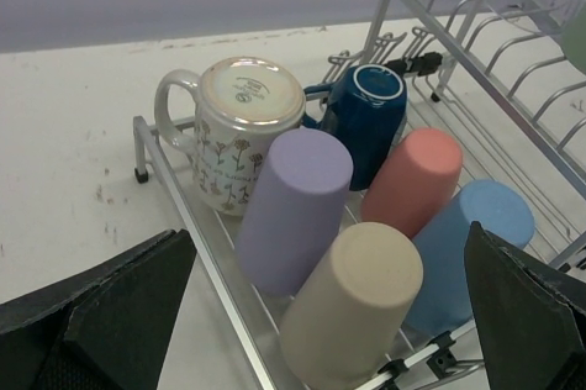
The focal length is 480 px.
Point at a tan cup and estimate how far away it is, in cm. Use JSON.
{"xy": [344, 317], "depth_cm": 29.3}
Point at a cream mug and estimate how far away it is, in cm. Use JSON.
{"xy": [248, 100], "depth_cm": 37.2}
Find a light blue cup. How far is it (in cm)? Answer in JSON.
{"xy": [490, 203], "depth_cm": 35.0}
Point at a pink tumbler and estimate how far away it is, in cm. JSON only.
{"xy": [416, 182], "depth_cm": 40.0}
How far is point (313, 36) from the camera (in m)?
0.72
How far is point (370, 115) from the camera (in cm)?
42.2
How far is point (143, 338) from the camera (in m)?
0.11
